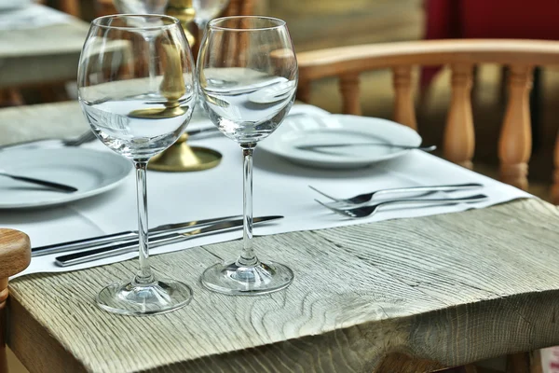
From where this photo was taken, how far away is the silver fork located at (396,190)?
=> 1.252 m from the camera.
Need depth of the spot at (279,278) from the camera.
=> Somewhere near 1.075 m.
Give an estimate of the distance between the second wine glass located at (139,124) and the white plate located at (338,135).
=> Roughly 0.468 m in a straight line.
